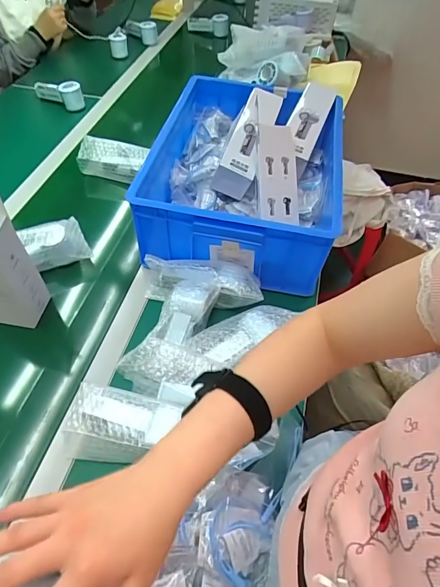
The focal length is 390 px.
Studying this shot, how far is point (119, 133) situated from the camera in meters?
1.483

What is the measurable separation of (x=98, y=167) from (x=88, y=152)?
0.038 metres

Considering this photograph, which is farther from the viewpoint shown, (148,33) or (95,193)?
(148,33)

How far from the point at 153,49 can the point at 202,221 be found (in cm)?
101.2

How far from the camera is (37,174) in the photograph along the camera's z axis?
1117 millimetres

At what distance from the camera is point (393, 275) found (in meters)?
0.326

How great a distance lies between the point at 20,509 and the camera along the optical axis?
281mm

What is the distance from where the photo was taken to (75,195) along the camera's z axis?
1.120 meters

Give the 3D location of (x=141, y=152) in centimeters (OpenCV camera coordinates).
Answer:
(-17.5, -31.7, 86.8)

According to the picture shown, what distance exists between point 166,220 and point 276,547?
47.3 centimetres

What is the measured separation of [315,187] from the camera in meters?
0.797

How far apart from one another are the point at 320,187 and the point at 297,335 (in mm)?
514

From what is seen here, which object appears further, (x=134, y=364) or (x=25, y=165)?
(x=25, y=165)

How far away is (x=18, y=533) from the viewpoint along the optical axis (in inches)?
10.08

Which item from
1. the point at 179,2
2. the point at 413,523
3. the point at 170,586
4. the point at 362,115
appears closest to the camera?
the point at 413,523

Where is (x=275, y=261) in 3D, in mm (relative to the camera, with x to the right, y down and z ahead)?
(94, -55, 663)

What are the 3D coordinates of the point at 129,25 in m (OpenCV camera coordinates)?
(-0.319, -0.947, 1.373)

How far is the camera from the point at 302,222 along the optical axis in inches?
30.82

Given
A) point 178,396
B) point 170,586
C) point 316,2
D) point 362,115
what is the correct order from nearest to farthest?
1. point 170,586
2. point 178,396
3. point 316,2
4. point 362,115

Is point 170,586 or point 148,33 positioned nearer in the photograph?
point 170,586

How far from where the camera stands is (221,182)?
2.538 feet

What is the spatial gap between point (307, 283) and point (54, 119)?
915 mm

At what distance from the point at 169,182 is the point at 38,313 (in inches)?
14.31
